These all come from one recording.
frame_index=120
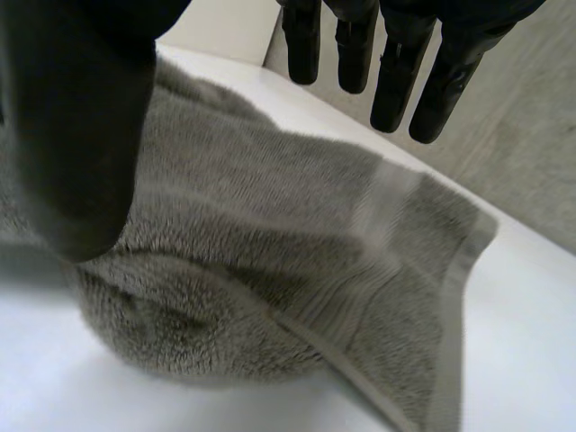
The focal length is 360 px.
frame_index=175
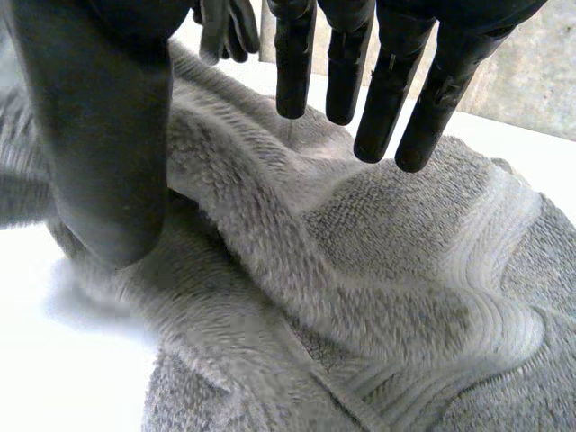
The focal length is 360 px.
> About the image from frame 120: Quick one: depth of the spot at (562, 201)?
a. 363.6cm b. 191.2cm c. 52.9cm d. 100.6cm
c
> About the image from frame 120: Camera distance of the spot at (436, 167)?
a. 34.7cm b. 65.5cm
b
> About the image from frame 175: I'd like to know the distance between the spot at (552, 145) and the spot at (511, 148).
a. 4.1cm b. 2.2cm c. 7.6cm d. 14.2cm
c
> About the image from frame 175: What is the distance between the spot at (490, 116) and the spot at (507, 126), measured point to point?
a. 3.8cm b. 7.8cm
a
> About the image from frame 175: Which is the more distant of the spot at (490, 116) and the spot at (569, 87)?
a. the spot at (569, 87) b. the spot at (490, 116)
b
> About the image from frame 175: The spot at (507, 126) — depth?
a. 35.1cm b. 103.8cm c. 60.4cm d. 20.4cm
c
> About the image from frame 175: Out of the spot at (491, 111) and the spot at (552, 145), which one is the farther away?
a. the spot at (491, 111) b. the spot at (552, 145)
a
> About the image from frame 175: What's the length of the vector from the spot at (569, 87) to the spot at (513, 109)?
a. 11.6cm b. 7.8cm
b
